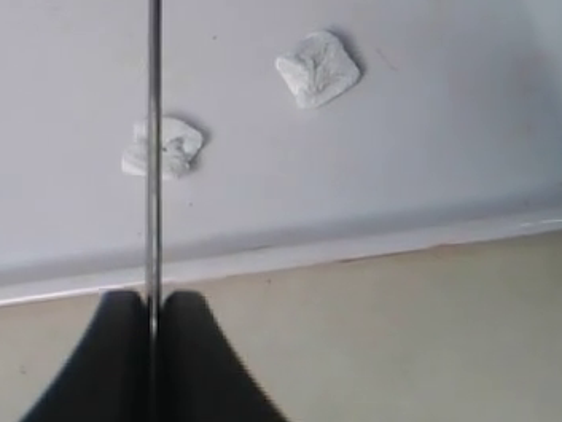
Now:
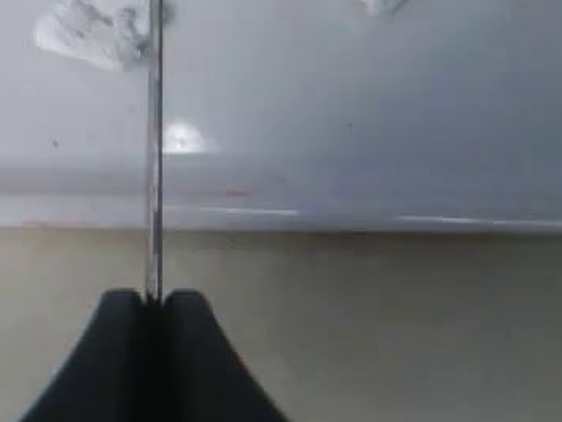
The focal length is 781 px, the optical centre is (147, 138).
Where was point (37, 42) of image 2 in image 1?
[122, 169]
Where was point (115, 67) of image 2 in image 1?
[170, 177]
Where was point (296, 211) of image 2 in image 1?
[300, 251]
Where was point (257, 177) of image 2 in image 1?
[274, 234]
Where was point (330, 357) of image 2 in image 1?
[338, 348]
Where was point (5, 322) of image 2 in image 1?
hidden
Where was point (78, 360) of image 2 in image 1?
on the gripper
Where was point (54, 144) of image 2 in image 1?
[140, 234]
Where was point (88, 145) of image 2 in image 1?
[161, 231]
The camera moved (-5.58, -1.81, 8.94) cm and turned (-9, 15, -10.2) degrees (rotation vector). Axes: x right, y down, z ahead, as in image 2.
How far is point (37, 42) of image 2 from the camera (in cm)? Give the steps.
Same point in image 1: (122, 169)
Lens distortion: small
Corrected for the turn = (122, 169) rotated by (9, -15, 10.2) degrees = (-84, 20)
Shift in x = -84 - 37 = -121 px
Pixels from centre = -84 - 147 = -231 px
Depth = (focal length × move right - pixels from centre × move ahead) / shift = (781 × (-5.58) - (-231) × 8.94) / (-121) = (-4357.98 - (-2065.14)) / (-121) = -2292.84 / (-121) = 18.9 cm
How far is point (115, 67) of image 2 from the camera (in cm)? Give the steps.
Same point in image 1: (170, 177)
Lens distortion: small
Corrected for the turn = (170, 177) rotated by (9, -15, 10.2) degrees = (-34, 38)
Shift in x = -34 - 115 = -149 px
Pixels from centre = -34 - 147 = -181 px
Depth = (focal length × move right - pixels from centre × move ahead) / shift = (781 × (-5.58) - (-181) × 8.94) / (-149) = (-4357.98 - (-1618.14)) / (-149) = -2739.84 / (-149) = 18.4 cm
